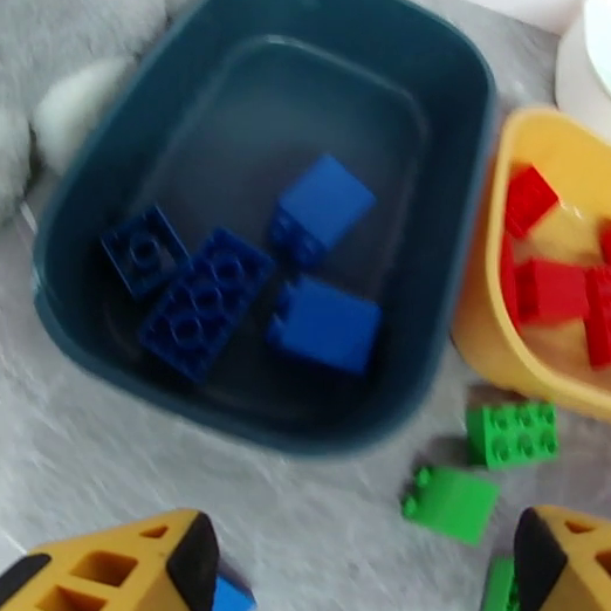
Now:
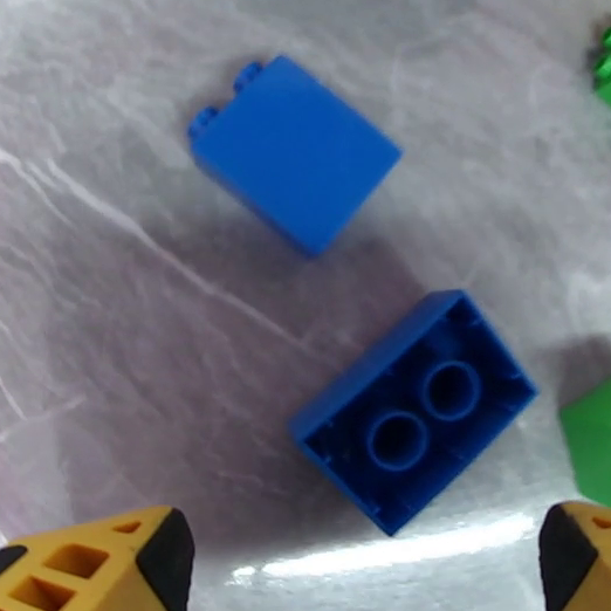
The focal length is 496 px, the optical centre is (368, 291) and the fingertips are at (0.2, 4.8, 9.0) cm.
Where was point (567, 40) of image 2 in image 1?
[386, 482]
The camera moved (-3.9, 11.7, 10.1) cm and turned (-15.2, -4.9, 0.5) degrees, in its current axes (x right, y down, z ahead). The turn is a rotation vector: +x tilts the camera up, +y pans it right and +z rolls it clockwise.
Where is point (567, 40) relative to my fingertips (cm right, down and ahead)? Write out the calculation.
Same point in image 1: (386, 482)
Lens distortion: too large to triangulate
Depth by eye ≈ 14.3 cm
Right of the camera ≈ 6.9 cm
Down from the camera ≈ -8.7 cm
Offset = (right, down, depth) - fingertips = (6.9, -8.7, 14.3) - (0.2, 4.8, 9.0) = (6.7, -13.5, 5.3) cm
Between the fingers? no
